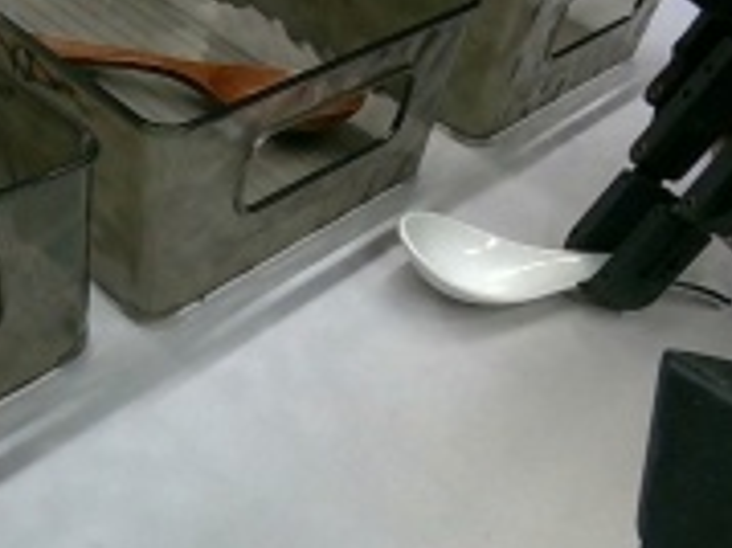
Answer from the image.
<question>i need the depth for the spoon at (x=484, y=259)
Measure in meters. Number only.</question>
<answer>0.33</answer>
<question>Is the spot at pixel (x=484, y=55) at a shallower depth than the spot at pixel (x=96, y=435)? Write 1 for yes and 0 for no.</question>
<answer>0</answer>
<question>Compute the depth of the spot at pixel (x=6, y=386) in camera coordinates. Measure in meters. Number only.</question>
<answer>0.24</answer>
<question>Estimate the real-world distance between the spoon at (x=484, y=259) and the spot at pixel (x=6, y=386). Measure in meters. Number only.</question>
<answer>0.17</answer>
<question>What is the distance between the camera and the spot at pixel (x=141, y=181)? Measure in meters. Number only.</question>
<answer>0.24</answer>
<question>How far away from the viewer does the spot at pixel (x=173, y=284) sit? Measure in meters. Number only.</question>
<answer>0.28</answer>
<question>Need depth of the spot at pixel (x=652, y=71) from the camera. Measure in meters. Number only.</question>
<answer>0.49</answer>
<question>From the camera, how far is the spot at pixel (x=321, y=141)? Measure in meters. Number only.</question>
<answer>0.37</answer>
